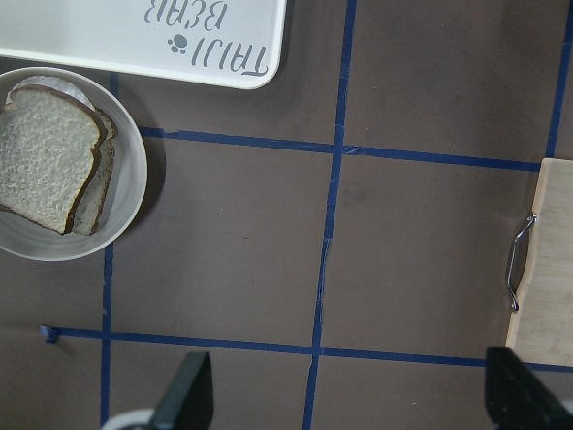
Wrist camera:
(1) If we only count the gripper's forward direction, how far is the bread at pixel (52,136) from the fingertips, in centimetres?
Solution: approximately 29.2 centimeters
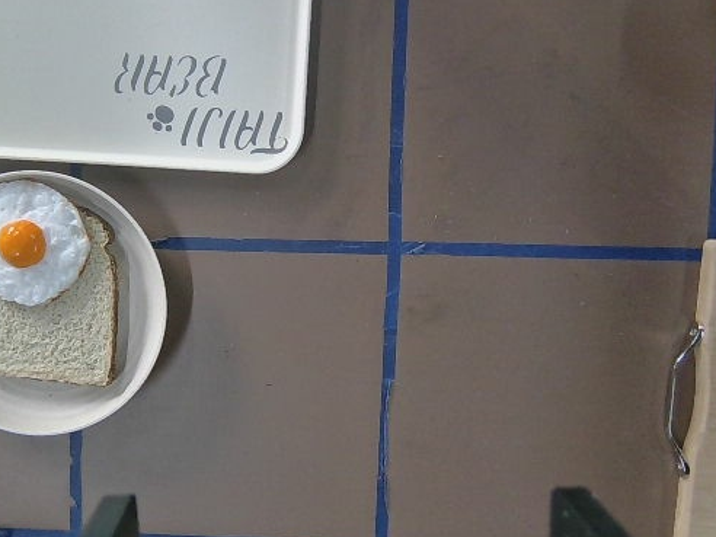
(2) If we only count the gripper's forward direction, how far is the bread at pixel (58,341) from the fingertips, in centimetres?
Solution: approximately 34.8 centimeters
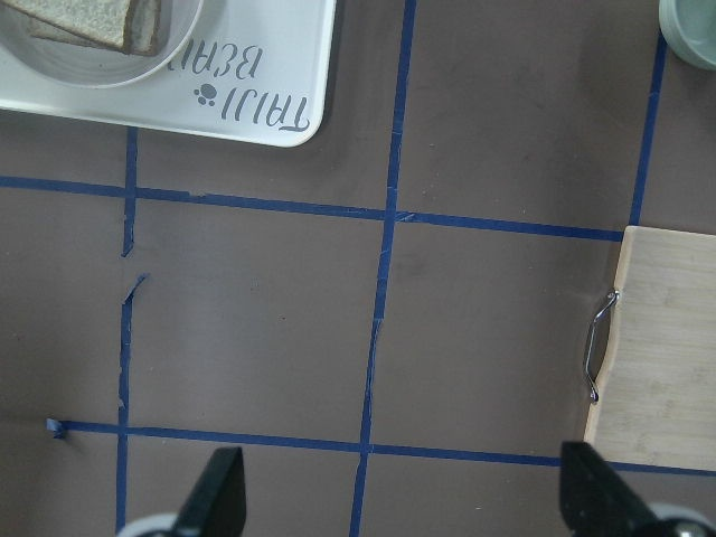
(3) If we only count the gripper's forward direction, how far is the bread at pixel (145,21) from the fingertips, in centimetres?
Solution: approximately 30.8 centimeters
